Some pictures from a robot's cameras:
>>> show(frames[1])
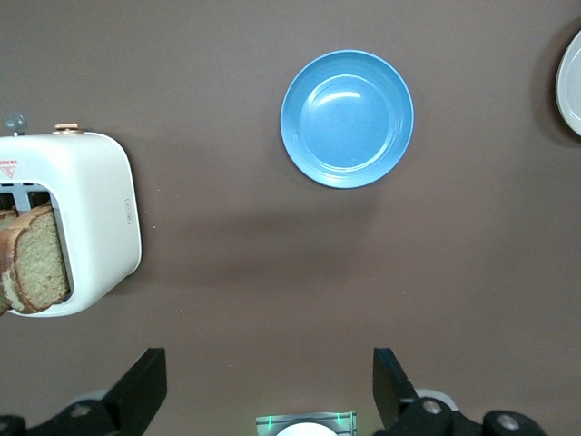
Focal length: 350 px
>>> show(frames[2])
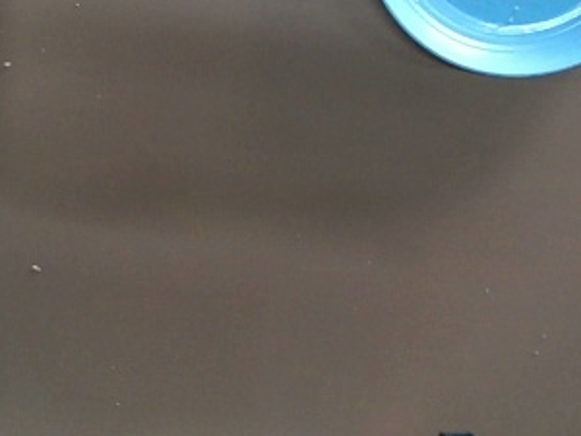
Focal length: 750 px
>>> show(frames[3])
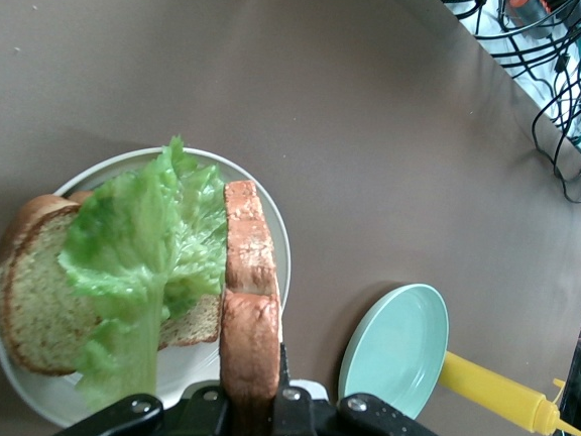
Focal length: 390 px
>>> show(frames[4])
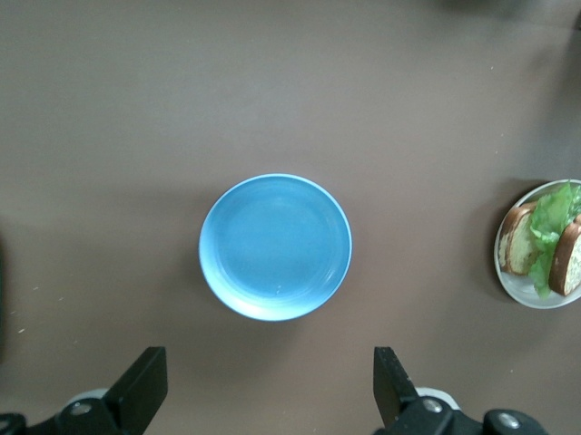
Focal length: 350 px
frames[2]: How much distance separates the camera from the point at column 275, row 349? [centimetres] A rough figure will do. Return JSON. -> {"answer_cm": 60}
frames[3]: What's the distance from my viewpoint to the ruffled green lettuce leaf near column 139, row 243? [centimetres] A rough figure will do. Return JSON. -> {"answer_cm": 22}
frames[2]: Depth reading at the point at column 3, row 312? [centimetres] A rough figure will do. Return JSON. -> {"answer_cm": 59}
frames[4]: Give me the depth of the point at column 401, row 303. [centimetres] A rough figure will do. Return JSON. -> {"answer_cm": 53}
